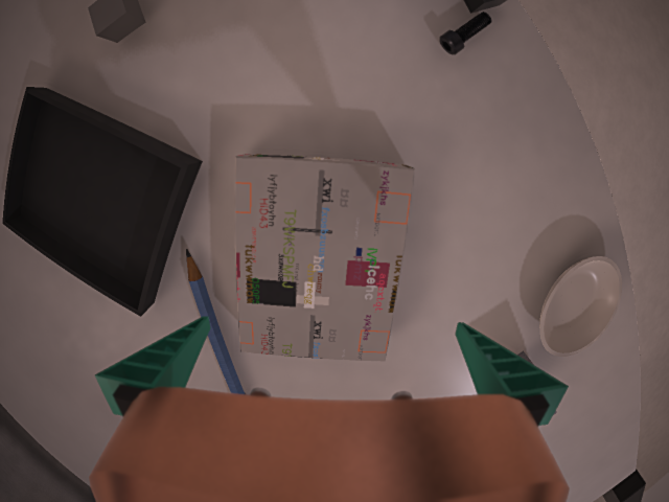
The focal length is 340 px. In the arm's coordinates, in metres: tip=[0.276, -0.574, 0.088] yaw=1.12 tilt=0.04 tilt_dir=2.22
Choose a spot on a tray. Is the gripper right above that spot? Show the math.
Tray: pixel (96, 196)
Going straight down, the gripper lands at: (332, 288)
Gap right in the picture ≈ -0.145 m
Gap up in the picture ≈ 0.045 m
Picture right, in the arm's axes = (cos(yaw), sin(yaw)) = (cos(1.12), sin(1.12)) = (0.436, 0.900)
Picture up, in the arm's axes = (-sin(yaw), cos(yaw)) = (-0.900, 0.436)
Move = gap right * picture right + gap up * picture up = -0.145 * (0.436, 0.900) + 0.045 * (-0.900, 0.436) = (-0.104, -0.111) m
Target = tip + move = (0.276, -0.574) + (-0.104, -0.111) = (0.172, -0.685) m
Distance to move = sqrt((-0.104)^2 + (-0.111)^2) = 0.152 m
Lined up (within 0.02 m)? 0.152 >= 0.02, so no
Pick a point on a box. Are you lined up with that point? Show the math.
Box: pixel (319, 254)
Going straight down, the gripper lands at: (332, 288)
Gap right in the picture ≈ -0.007 m
Gap up in the picture ≈ 0.018 m
Picture right, in the arm's axes = (cos(yaw), sin(yaw)) = (cos(1.12), sin(1.12)) = (0.436, 0.900)
Picture up, in the arm's axes = (-sin(yaw), cos(yaw)) = (-0.900, 0.436)
Move = gap right * picture right + gap up * picture up = -0.007 * (0.436, 0.900) + 0.018 * (-0.900, 0.436) = (-0.019, 0.002) m
Target = tip + move = (0.276, -0.574) + (-0.019, 0.002) = (0.257, -0.572) m
Distance to move = sqrt((-0.019)^2 + 0.002^2) = 0.019 m
Lined up (within 0.02 m)? 0.019 < 0.02, so yes
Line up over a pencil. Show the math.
Pencil: pixel (215, 328)
Going straight down, the gripper lands at: (332, 288)
Gap right in the picture ≈ -0.071 m
Gap up in the picture ≈ -0.038 m
Picture right, in the arm's axes = (cos(yaw), sin(yaw)) = (cos(1.12), sin(1.12)) = (0.436, 0.900)
Picture up, in the arm's axes = (-sin(yaw), cos(yaw)) = (-0.900, 0.436)
Move = gap right * picture right + gap up * picture up = -0.071 * (0.436, 0.900) + (-0.038) * (-0.900, 0.436) = (0.003, -0.080) m
Target = tip + move = (0.276, -0.574) + (0.003, -0.080) = (0.279, -0.654) m
Distance to move = sqrt(0.003^2 + (-0.080)^2) = 0.080 m
Lined up before the move (within 0.02 m)? 0.080 >= 0.02, so no
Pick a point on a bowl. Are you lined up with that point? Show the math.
Bowl: pixel (580, 305)
Going straight down, the gripper lands at: (332, 288)
Gap right in the picture ≈ 0.180 m
Gap up in the picture ≈ -0.025 m
Picture right, in the arm's axes = (cos(yaw), sin(yaw)) = (cos(1.12), sin(1.12)) = (0.436, 0.900)
Picture up, in the arm's axes = (-sin(yaw), cos(yaw)) = (-0.900, 0.436)
Move = gap right * picture right + gap up * picture up = 0.180 * (0.436, 0.900) + (-0.025) * (-0.900, 0.436) = (0.101, 0.151) m
Target = tip + move = (0.276, -0.574) + (0.101, 0.151) = (0.377, -0.423) m
Distance to move = sqrt(0.101^2 + 0.151^2) = 0.182 m
Lined up (within 0.02 m)? 0.182 >= 0.02, so no
